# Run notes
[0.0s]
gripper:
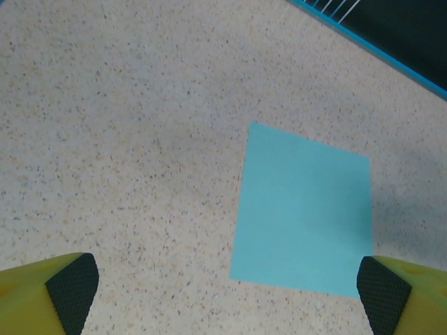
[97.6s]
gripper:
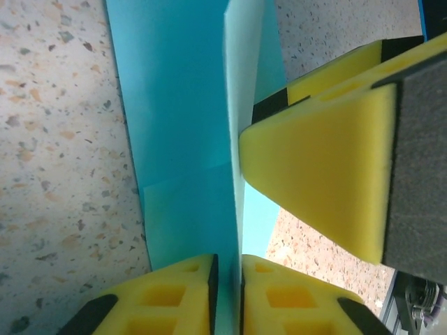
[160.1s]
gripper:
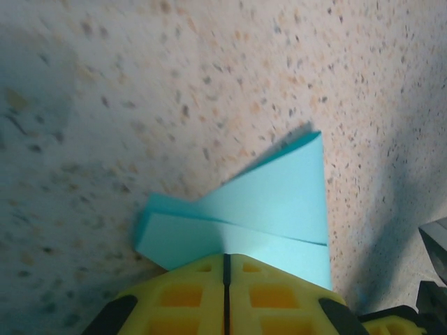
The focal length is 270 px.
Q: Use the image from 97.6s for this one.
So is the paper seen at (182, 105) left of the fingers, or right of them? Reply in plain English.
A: left
